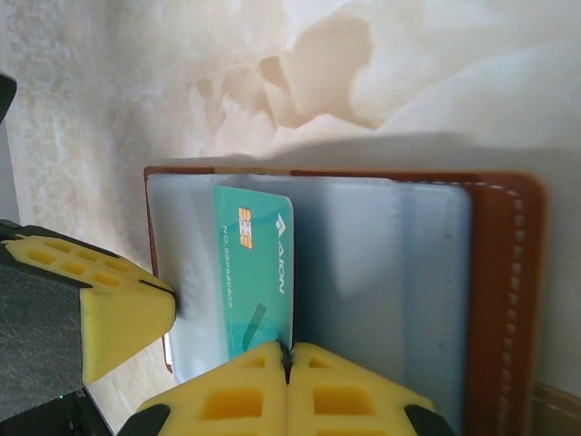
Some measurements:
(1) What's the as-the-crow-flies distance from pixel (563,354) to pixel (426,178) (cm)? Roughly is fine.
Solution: 4
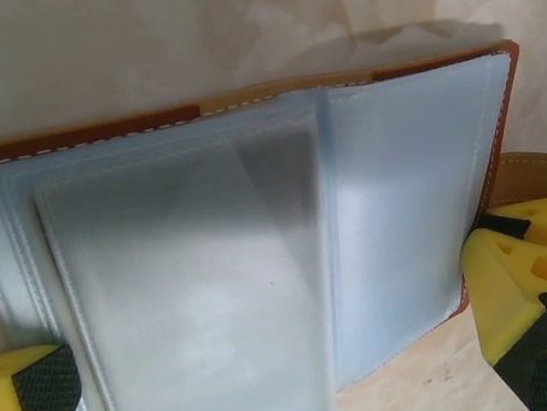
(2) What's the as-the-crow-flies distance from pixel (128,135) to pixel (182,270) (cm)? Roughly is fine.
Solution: 3
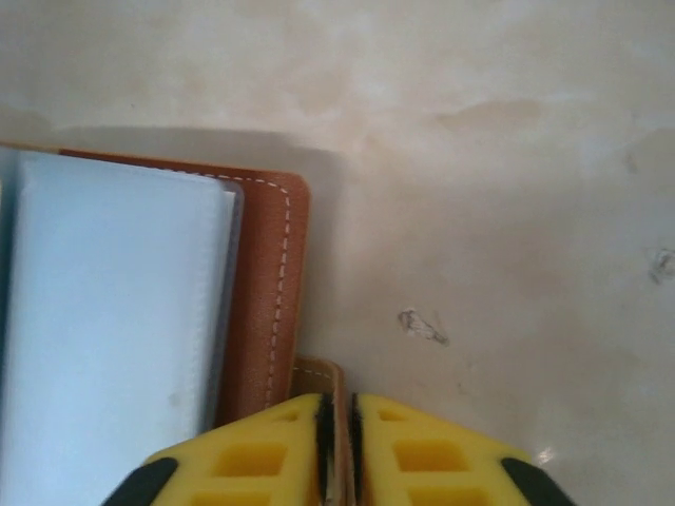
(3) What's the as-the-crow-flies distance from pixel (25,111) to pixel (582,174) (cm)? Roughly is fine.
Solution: 13
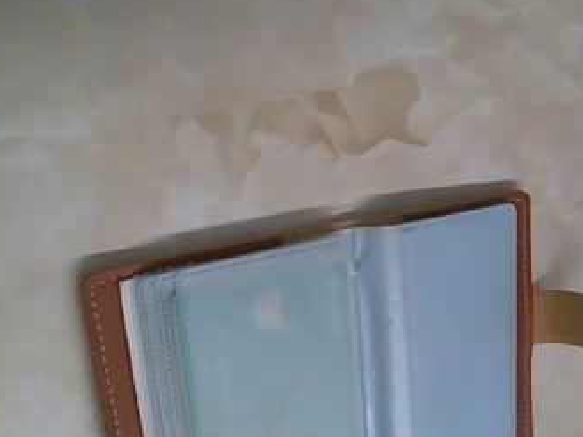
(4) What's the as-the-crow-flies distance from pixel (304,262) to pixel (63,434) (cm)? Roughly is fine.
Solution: 8
